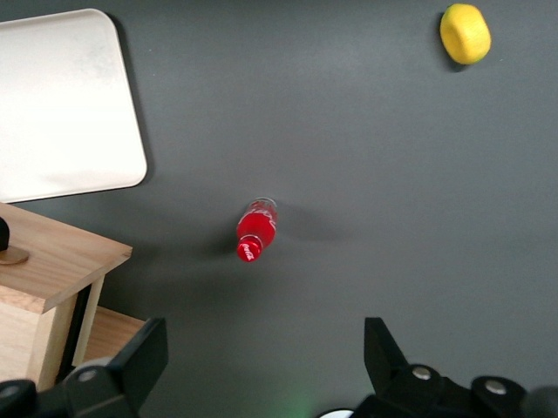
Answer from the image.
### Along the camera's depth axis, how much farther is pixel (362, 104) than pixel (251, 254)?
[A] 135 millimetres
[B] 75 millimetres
[A]

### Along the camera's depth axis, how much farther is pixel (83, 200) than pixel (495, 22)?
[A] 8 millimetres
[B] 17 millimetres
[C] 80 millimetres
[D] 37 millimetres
[C]

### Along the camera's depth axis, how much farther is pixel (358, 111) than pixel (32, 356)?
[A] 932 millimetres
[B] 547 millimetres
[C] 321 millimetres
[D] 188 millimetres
[D]

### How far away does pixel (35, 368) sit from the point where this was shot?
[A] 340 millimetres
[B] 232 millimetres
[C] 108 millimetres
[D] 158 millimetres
[A]

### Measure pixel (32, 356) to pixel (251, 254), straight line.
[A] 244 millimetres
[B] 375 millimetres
[A]

